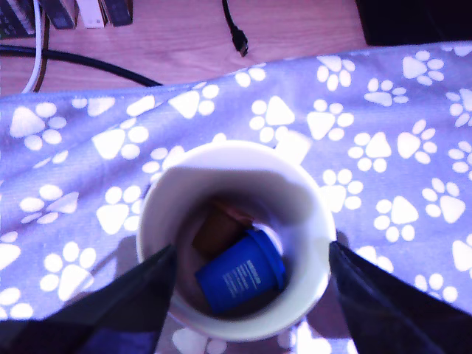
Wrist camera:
Planning a pinch grasp: is the blue coffee capsule at (242, 280) narrower than the 46 mm finger gap? Answer yes or no.
Yes
What's the camera depth reading for the brown capsule at (217, 232), in millimetres? Digits only.
191
how far apart the brown capsule at (217, 232) and the blue coffee capsule at (242, 280)
Report lengths in millimetres. Digits only.
35
What length does the blue coffee capsule at (242, 280) have, in millimetres? Digits only.
43
